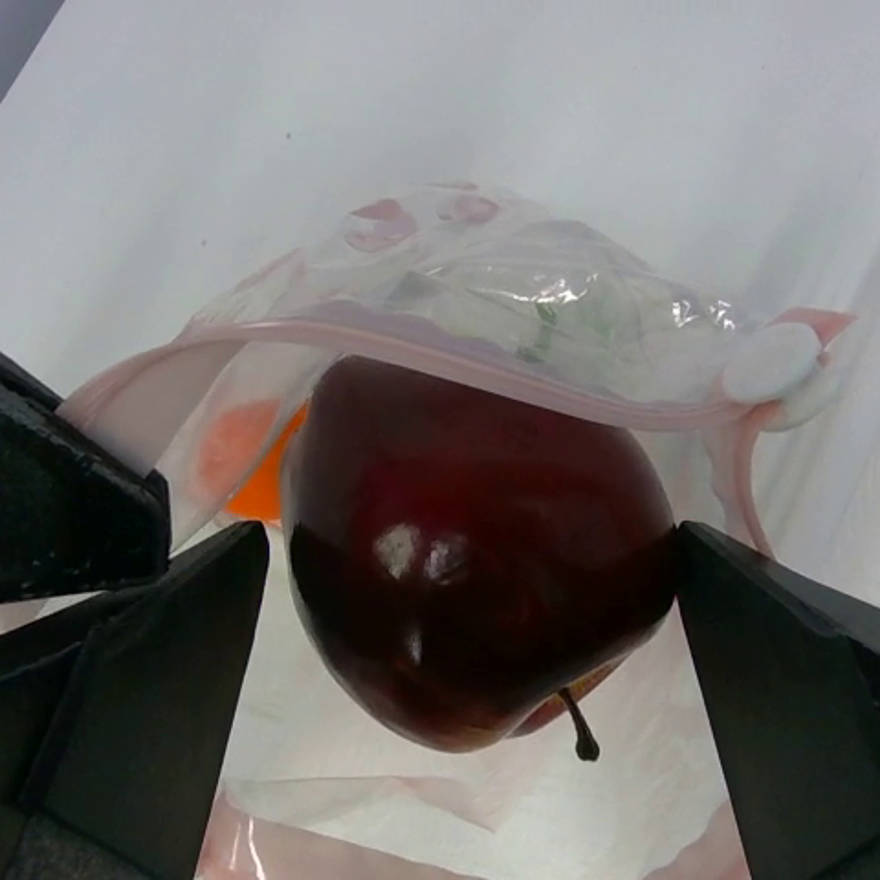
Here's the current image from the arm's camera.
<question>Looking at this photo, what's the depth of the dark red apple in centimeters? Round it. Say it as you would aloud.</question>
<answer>Twelve centimetres</answer>
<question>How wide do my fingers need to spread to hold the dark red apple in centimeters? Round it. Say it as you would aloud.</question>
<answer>Seven centimetres</answer>
